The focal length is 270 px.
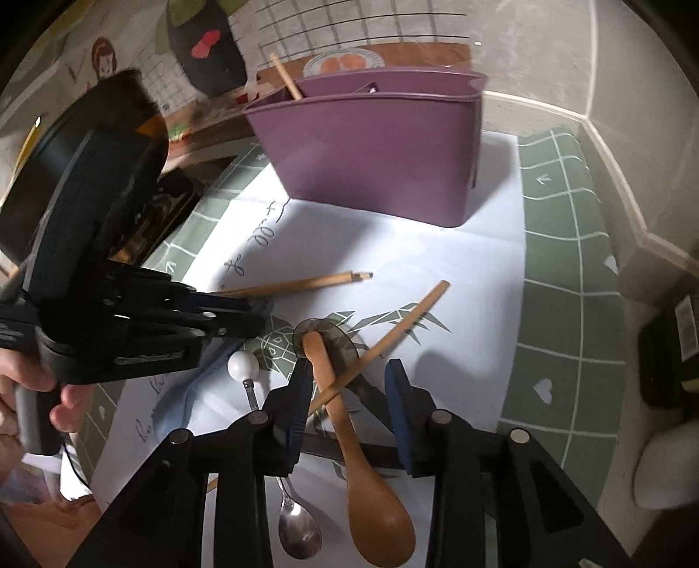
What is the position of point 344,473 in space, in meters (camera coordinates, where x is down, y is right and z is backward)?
(0.095, -0.003, -0.123)

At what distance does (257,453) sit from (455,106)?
0.582 ft

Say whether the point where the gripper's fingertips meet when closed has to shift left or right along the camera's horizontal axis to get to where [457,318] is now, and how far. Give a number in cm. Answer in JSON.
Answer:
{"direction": "right", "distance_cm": 6.7}

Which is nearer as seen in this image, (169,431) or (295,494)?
(295,494)

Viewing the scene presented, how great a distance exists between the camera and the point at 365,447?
0.129 m

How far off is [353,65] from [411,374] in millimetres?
357

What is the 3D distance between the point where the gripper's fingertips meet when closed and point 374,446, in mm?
45

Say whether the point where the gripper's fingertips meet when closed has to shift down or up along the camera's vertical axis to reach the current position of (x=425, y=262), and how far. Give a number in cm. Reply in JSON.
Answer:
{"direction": "up", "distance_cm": 6.0}

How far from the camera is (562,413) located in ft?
0.354

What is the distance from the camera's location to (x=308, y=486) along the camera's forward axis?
123 millimetres

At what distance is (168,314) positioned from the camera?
0.378 feet

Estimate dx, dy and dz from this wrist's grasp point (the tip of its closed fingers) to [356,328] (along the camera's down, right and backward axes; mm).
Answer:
(-16, 4, -44)

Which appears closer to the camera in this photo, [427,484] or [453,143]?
[427,484]

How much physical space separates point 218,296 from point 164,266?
0.460ft

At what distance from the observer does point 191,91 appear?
0.342 metres

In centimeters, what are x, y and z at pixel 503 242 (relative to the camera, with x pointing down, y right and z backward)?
(-4.1, 11.5, -17.6)

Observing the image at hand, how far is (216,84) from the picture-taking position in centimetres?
32.4

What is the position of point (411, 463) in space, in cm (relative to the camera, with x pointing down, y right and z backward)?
(4.8, 1.8, -6.6)

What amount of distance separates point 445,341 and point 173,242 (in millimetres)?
299

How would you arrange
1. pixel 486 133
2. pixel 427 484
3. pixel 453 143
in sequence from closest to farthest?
pixel 427 484 < pixel 453 143 < pixel 486 133

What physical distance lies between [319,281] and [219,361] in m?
0.097

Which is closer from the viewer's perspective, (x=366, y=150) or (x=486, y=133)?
(x=366, y=150)

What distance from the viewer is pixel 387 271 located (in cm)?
18.8

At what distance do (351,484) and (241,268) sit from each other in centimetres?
19.4

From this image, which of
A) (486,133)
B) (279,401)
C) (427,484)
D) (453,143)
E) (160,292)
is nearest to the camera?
(279,401)

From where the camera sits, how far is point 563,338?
13.0cm

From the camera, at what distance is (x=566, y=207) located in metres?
0.163
